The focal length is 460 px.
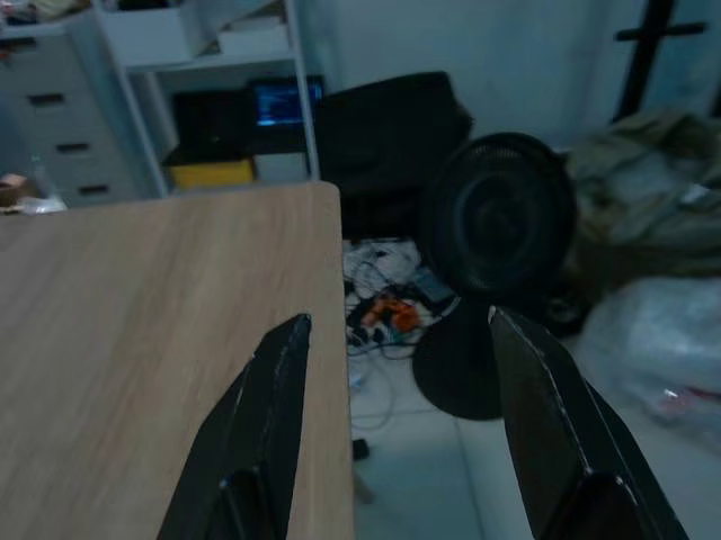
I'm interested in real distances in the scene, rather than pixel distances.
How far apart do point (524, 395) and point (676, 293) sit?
3.515 ft

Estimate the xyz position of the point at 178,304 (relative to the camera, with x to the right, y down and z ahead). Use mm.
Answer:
(-153, 30, 378)

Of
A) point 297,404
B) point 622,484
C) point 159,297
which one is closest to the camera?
point 622,484

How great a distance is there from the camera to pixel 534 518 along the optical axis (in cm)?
8.1

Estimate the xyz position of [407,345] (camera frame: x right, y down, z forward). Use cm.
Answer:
(10.6, 19.8, 116.7)

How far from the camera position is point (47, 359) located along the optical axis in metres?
0.345

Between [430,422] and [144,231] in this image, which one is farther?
[430,422]

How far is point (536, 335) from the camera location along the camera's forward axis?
88 mm

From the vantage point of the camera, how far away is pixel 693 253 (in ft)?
3.126

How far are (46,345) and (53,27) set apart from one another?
1.201m

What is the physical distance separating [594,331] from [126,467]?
100.7cm

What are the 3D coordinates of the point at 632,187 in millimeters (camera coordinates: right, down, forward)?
(604, -181, 1039)

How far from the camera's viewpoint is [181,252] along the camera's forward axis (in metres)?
0.432

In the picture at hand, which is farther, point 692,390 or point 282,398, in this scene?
point 692,390

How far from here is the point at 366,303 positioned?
125.3 centimetres

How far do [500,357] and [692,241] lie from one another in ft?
3.401

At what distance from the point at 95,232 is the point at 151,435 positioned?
0.274m

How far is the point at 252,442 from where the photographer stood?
0.070 m

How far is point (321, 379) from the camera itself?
308 millimetres

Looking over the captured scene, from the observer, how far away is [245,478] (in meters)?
0.068

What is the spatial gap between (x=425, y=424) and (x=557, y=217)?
0.516 meters

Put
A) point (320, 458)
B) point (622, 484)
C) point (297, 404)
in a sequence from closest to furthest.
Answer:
point (622, 484) < point (297, 404) < point (320, 458)

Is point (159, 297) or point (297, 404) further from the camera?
point (159, 297)
